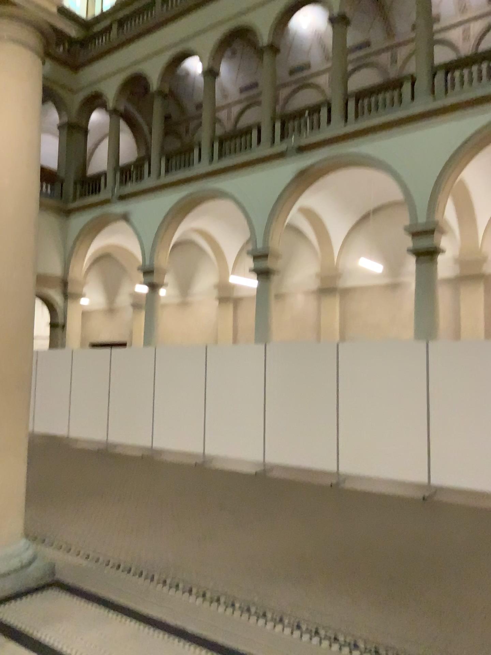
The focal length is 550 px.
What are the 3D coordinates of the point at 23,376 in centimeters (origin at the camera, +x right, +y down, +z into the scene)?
(-162, 37, 396)

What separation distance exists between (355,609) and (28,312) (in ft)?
10.0

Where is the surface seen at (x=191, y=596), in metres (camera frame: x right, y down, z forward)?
(-0.37, 1.84, 3.73)

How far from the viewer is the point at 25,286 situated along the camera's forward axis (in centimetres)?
399

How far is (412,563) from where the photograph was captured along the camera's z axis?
4.08m

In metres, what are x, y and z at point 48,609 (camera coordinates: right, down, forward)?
(-1.26, 1.80, 3.47)

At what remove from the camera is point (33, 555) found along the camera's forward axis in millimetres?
3807

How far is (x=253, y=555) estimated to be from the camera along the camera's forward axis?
14.0 ft

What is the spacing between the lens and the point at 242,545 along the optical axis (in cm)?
444

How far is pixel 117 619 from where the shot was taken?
3.47 metres

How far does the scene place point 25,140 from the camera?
13.3ft

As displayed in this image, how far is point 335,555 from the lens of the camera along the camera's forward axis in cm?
424

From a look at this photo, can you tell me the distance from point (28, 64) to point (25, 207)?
1.11 meters

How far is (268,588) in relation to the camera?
382 cm
